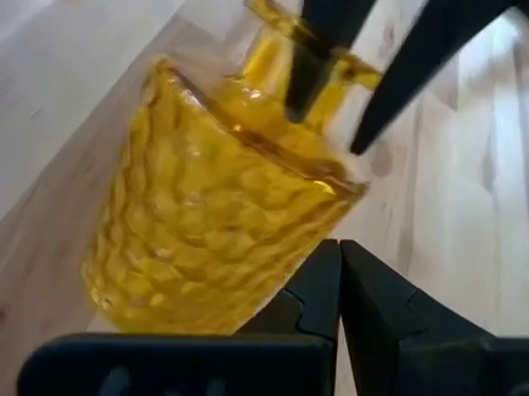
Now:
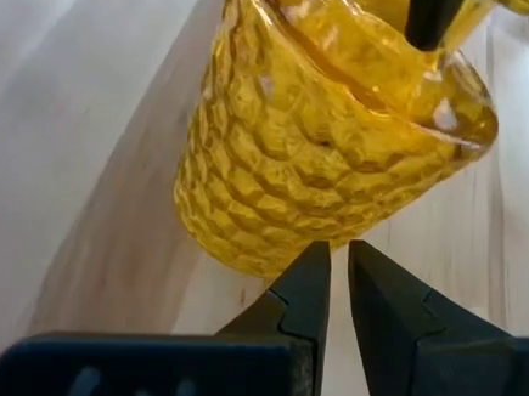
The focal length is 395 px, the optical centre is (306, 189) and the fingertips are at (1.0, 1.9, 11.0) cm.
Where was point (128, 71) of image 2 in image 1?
[87, 77]
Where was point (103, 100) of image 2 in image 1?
[60, 100]
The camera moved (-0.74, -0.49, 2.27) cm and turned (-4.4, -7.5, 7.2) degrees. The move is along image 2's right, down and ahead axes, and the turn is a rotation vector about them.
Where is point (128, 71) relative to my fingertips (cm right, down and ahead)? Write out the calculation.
Match in image 1: (87, 77)
Lens distortion: small
With the camera's turn undone = (87, 77) rotated by (4.4, 7.5, -7.2) degrees = (133, 76)
Disparity in x = 133 - 128 = 5 px, too small to triangulate
Depth ~ 16.5 cm
Right of the camera = (x - centre x) * depth / focal length = (128 - 306) * 16.5 / 395 = -7.4 cm
Down from the camera = (y - centre y) * depth / focal length = (71 - 189) * 16.5 / 395 = -4.9 cm
Offset = (right, down, depth) - fingertips = (-7.4, -4.9, 16.5) - (1.0, 1.9, 11.0) = (-8.4, -6.8, 5.5) cm
Between the fingers? no
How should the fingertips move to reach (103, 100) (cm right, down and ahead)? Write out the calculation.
Match in image 1: (60, 100)
Lens distortion: small, but the point shifts too little to triangulate reliably
Depth ~ 15.6 cm
Right of the camera = (x - centre x) * depth / focal length = (103 - 306) * 15.6 / 395 = -8.0 cm
Down from the camera = (y - centre y) * depth / focal length = (100 - 189) * 15.6 / 395 = -3.5 cm
Offset = (right, down, depth) - fingertips = (-8.0, -3.5, 15.6) - (1.0, 1.9, 11.0) = (-9.0, -5.4, 4.6) cm
Between the fingers? no
